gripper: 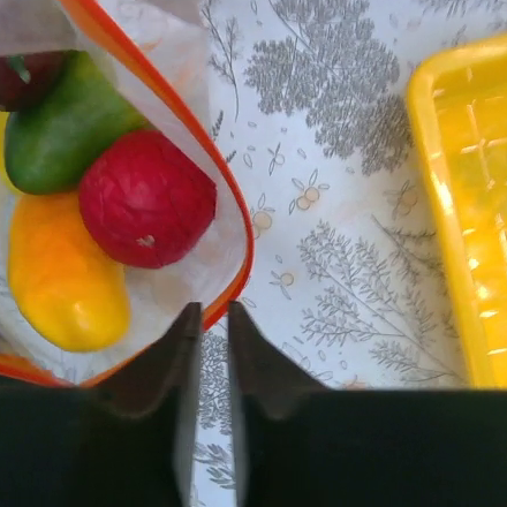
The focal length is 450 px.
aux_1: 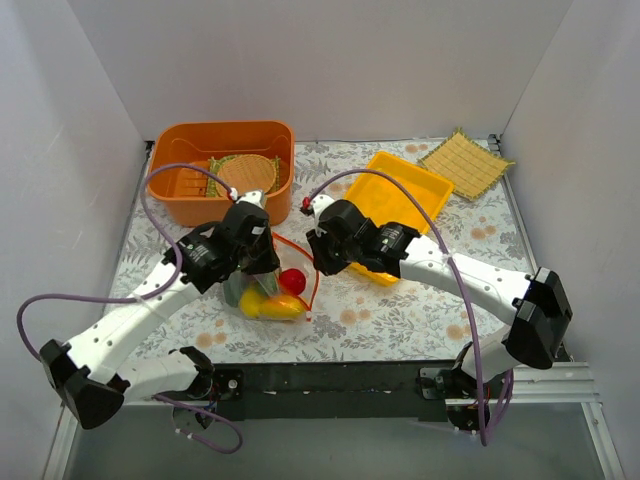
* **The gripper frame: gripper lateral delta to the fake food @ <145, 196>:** Left: 30 mm
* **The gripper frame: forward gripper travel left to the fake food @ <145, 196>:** 64 mm
